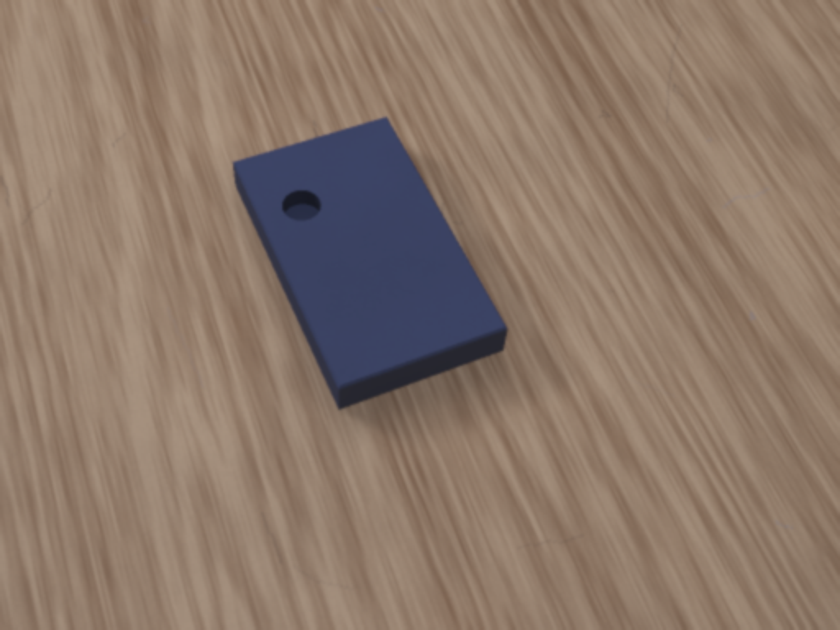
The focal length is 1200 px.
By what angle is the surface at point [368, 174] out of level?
0 degrees
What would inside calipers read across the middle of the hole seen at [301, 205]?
9 millimeters
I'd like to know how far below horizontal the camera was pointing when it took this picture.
56 degrees
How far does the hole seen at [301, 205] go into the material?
5 millimeters
